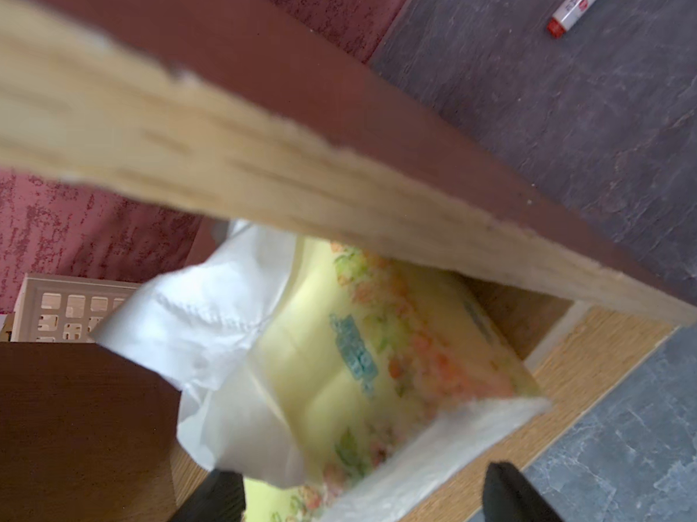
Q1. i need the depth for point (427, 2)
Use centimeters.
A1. I'd estimate 41.3cm.

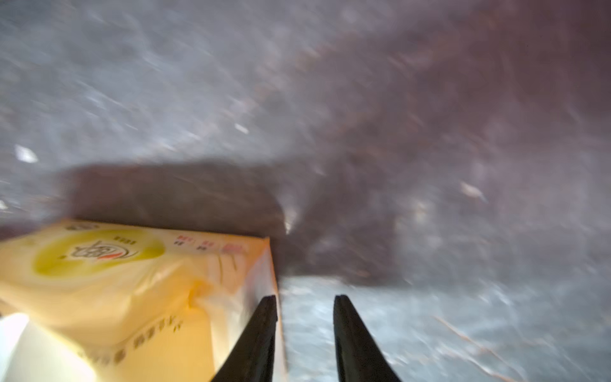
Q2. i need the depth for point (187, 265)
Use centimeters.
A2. I'd estimate 8.7cm.

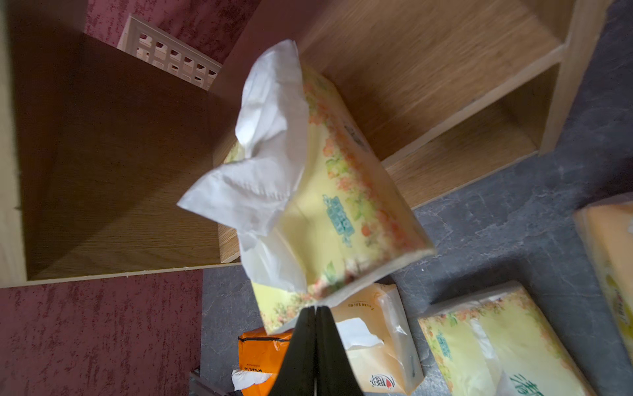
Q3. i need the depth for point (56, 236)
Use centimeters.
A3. I'd estimate 17.0cm.

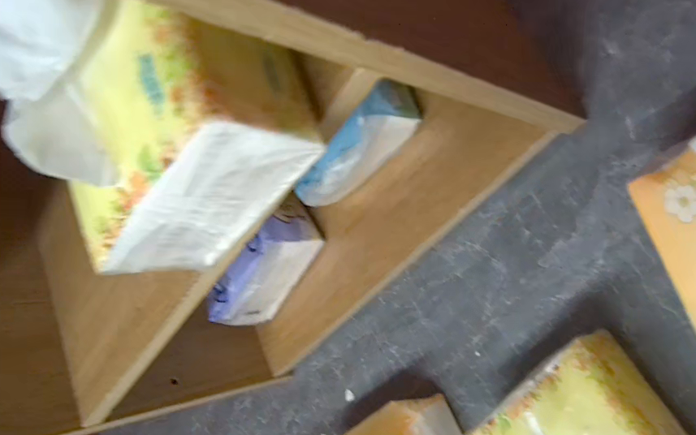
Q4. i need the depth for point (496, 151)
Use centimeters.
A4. I'd estimate 31.7cm.

